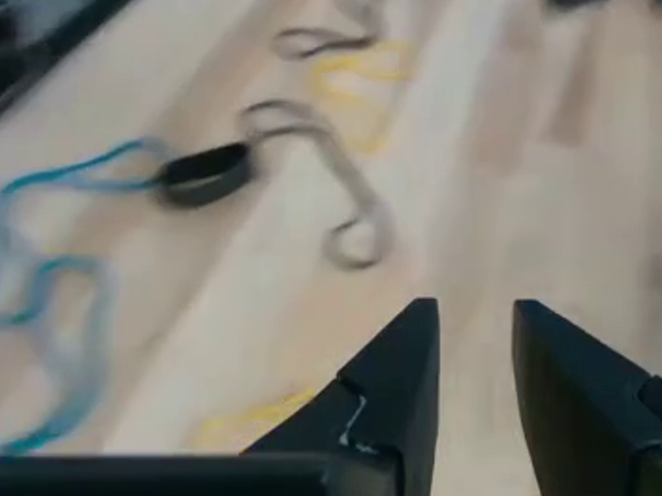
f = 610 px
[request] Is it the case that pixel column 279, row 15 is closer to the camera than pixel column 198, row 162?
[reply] no
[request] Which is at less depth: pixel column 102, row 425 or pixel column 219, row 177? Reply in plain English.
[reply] Of pixel column 102, row 425 and pixel column 219, row 177, the lower depth value goes to pixel column 102, row 425.
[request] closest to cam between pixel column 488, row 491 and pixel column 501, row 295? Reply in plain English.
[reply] In the depth comparison of pixel column 488, row 491 and pixel column 501, row 295, the closer one is pixel column 488, row 491.
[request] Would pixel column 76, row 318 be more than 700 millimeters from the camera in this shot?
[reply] no
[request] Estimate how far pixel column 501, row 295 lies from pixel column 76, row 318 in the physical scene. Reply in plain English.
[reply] A straight line from pixel column 76, row 318 to pixel column 501, row 295 would be 207 millimeters long.
